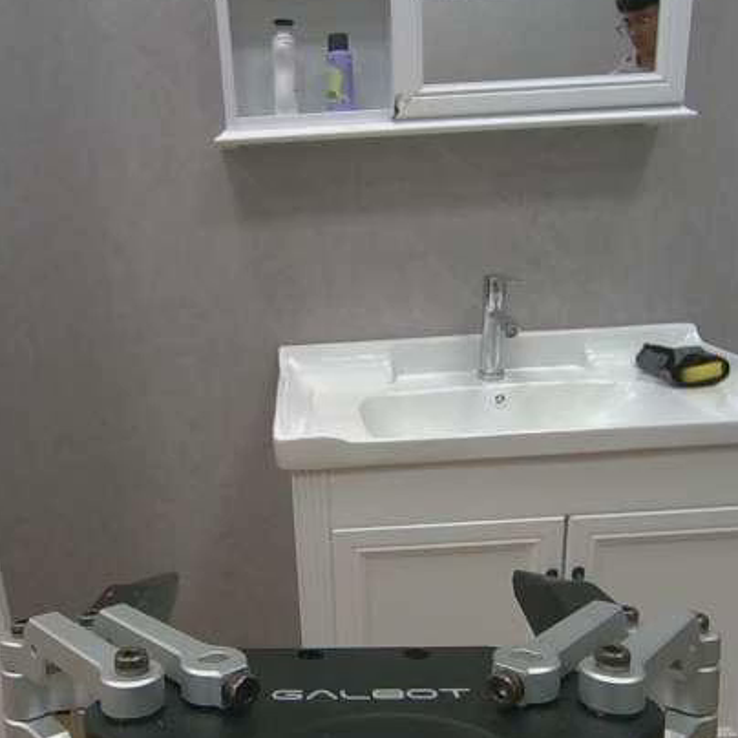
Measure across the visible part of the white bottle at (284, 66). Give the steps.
True size: about 15.6 cm
Opposite edges: (282, 18), (286, 113)
Size in the image = sqrt((286 - 282)^2 + (113 - 18)^2) = 95 px
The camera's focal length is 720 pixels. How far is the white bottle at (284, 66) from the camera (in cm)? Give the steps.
Distance = focal length * true size / size in the image = 720 * 15.6 / 95 = 118.2 cm
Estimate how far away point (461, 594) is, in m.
1.036
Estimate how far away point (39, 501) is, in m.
1.486
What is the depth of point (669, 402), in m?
1.168
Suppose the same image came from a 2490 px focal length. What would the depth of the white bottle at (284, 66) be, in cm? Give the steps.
Distance = focal length * true size / size in the image = 2490 * 15.6 / 95 = 408.9 cm
